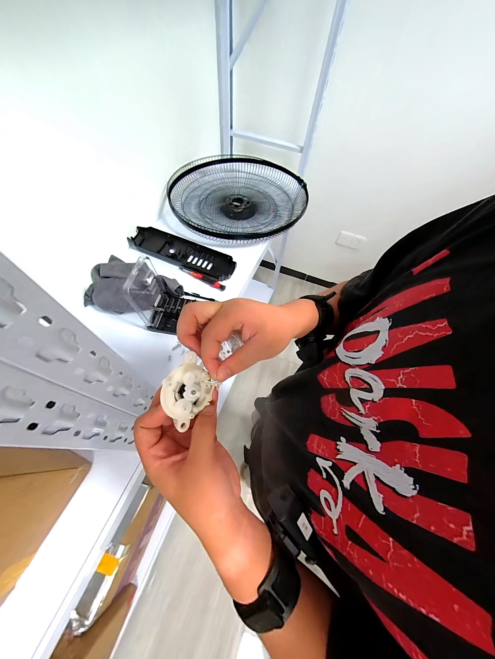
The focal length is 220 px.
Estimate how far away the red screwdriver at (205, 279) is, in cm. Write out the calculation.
Opposite edges: (180, 267), (225, 289)
Physical span parallel to the image plane: about 15.0 cm
Span in pixels = sqrt((225 - 180)^2 + (289 - 267)^2) = 50 px
Distance from the camera = focal length * physical span / span in pixels = 220 * 15.0 / 50 = 66.0 cm
